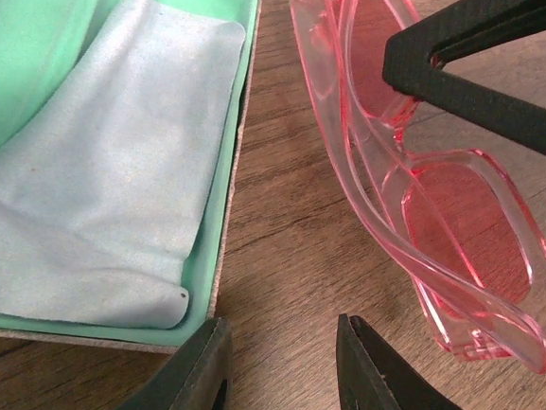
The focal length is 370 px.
Operator: Estimate how far from the lens the spot at [387, 383] is.
Robot: 2 inches
Operator: is the spot at [444, 115] nearer to camera compared to the spot at [60, 69]
Robot: No
Operator: Are the camera and the spot at [490, 58] separated by more than 4 inches?
Robot: Yes
